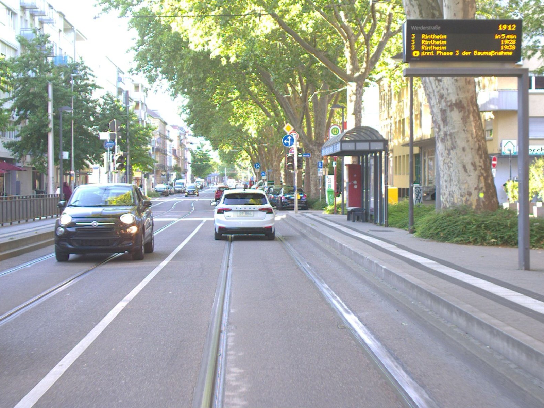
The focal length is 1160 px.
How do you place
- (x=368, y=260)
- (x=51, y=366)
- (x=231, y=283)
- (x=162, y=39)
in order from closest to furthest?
(x=51, y=366)
(x=231, y=283)
(x=368, y=260)
(x=162, y=39)

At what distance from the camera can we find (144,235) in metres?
23.4

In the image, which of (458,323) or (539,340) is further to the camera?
(458,323)

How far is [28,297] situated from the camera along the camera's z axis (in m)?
16.0

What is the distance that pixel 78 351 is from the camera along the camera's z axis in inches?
415

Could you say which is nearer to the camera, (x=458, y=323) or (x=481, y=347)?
(x=481, y=347)

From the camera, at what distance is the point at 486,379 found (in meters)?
9.10

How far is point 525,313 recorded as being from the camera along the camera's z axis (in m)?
10.9

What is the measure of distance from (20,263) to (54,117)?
51.4m

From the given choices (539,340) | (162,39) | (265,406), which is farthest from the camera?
(162,39)

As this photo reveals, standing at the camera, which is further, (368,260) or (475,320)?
(368,260)

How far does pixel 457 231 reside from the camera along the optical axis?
24736 mm

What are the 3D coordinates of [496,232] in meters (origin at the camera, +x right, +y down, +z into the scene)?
(4.63, 0.58, 24.16)

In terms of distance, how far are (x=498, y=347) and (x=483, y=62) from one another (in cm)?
737

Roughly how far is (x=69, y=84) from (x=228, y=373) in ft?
224

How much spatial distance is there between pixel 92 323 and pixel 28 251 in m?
13.0

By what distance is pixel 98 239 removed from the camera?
23.7m

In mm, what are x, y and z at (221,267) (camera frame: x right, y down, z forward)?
(-924, 1161, 21337)

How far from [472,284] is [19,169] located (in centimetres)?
6758

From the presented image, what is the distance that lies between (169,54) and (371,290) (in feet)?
180

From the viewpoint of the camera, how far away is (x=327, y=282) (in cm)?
1842

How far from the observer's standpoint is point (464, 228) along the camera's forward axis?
80.8 ft

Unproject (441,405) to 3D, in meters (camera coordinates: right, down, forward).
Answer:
(1.19, 1.40, 8.20)
